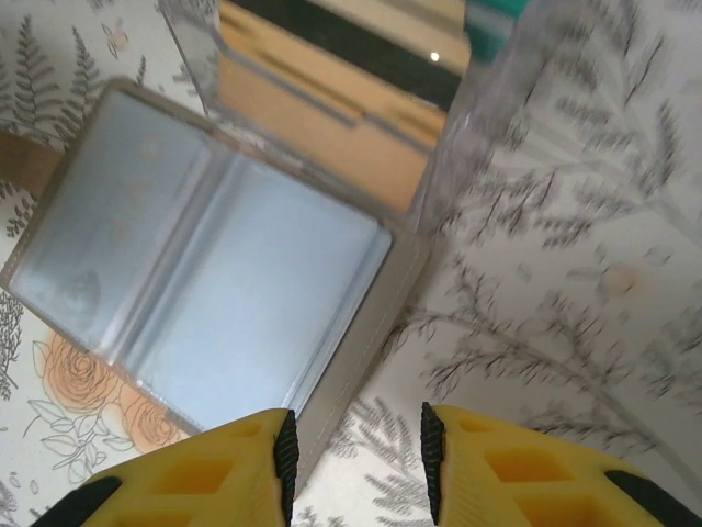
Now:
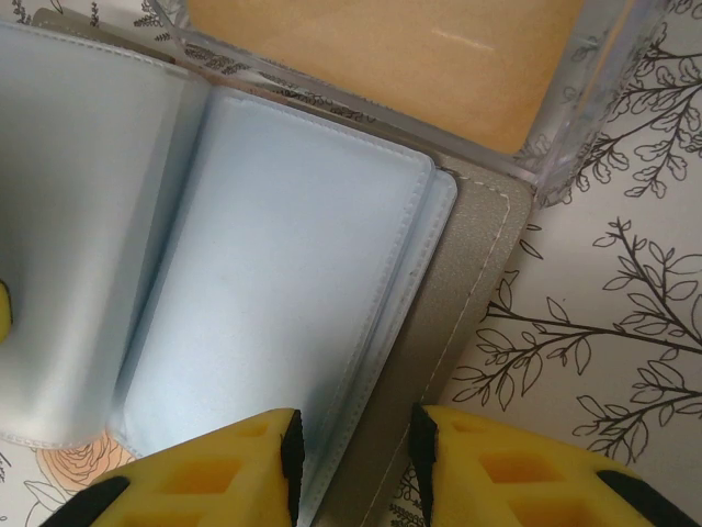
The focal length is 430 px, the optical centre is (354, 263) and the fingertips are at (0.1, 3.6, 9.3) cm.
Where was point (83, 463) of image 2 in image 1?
[84, 387]
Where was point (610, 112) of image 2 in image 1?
[460, 193]
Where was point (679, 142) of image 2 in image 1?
[493, 215]
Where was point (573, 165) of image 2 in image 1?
[435, 219]
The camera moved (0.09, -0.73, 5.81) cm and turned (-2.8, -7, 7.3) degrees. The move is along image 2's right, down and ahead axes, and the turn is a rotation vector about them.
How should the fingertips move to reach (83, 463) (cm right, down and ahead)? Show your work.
Same point in image 1: (84, 387)
Lens distortion: small
Without the rotation = (84, 387) rotated by (2.8, 7, -7.3) degrees = (170, 385)
Parallax in x = 170 - 83 = 87 px
Pixels from centre = 170 - 354 = -184 px
Depth = (focal length * move right - pixels from centre * move ahead) / parallax = (430 * 0.09 - (-184) * 5.81) / 87 = (38.7 - (-1069.04)) / 87 = 1107.74 / 87 = 12.7 cm
Right of the camera: about -8.1 cm
Down from the camera: about 6.1 cm
Offset = (right, down, depth) - fingertips = (-8.1, 6.1, 12.7) - (0.1, 3.6, 9.3) = (-8.2, 2.5, 3.4) cm
Between the fingers? no
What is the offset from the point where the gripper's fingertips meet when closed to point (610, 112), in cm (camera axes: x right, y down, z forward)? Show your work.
Same point in image 1: (460, 193)
Lens distortion: small
Without the rotation = (460, 193) rotated by (2.8, 7, -7.3) degrees = (507, 151)
Parallax in x = 507 - 610 = -103 px
Pixels from centre = 507 - 354 = 153 px
Depth = (focal length * move right - pixels from centre * move ahead) / parallax = (430 * 0.09 - 153 * 5.81) / (-103) = (38.7 - 888.93) / (-103) = -850.23 / (-103) = 8.3 cm
Right of the camera = (x - centre x) * depth / focal length = (610 - 354) * 8.3 / 430 = 4.9 cm
Down from the camera = (y - centre y) * depth / focal length = (112 - 263) * 8.3 / 430 = -2.9 cm
Offset = (right, down, depth) - fingertips = (4.9, -2.9, 8.3) - (0.1, 3.6, 9.3) = (4.8, -6.5, -1.0) cm
Between the fingers? no
